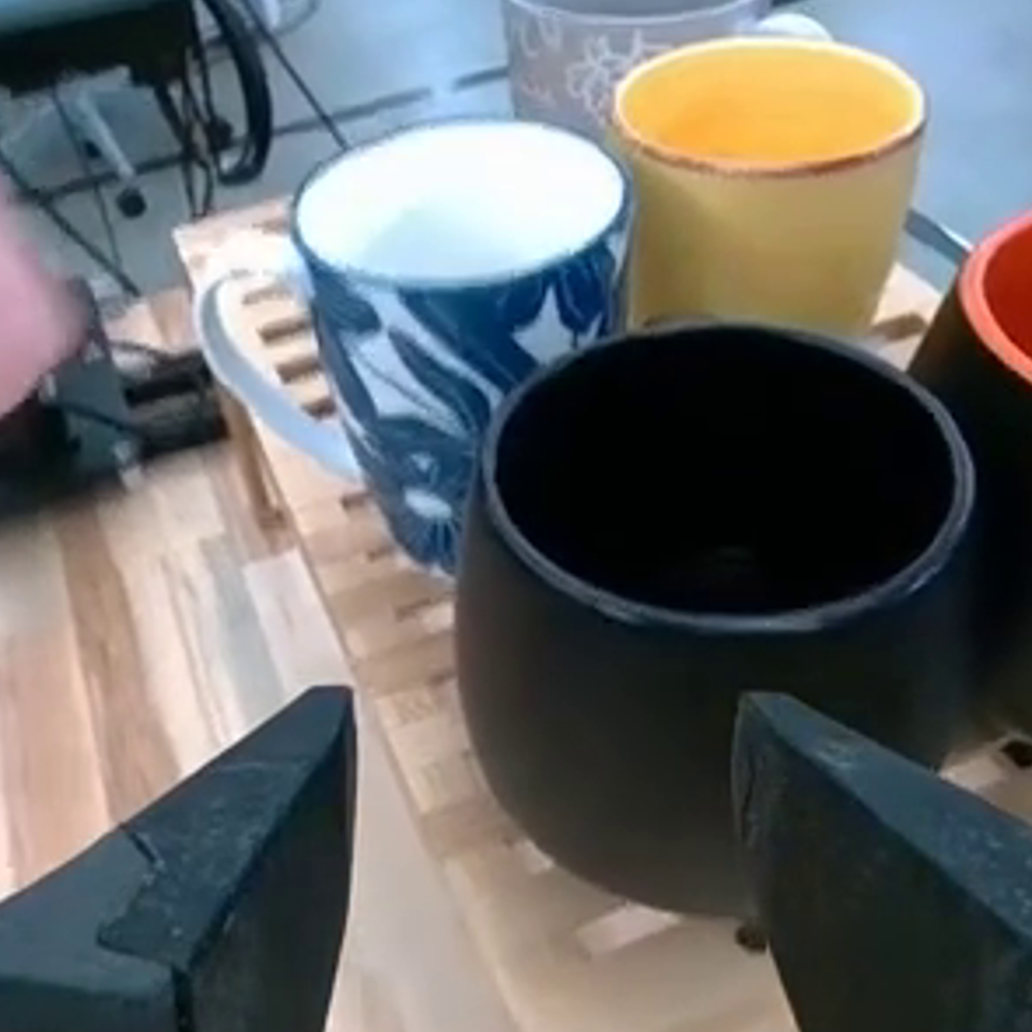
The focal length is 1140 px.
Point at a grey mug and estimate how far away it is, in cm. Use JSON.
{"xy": [589, 26], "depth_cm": 39.6}
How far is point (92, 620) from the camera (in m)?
0.586
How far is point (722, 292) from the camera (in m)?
0.315
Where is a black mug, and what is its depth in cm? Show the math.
Position in the image: (722, 498)
Edge pixels: (708, 915), (719, 327)
Size in the image = √((719 - 708)² + (915 - 327)²) = 588 px
Physical size ≈ 12.0 cm
Distance from the camera = focal length · physical size / size in the image = 1140 · 12.0 / 588 = 23.3 cm
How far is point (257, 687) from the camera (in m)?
0.542
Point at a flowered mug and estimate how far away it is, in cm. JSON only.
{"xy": [449, 257], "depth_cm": 27.7}
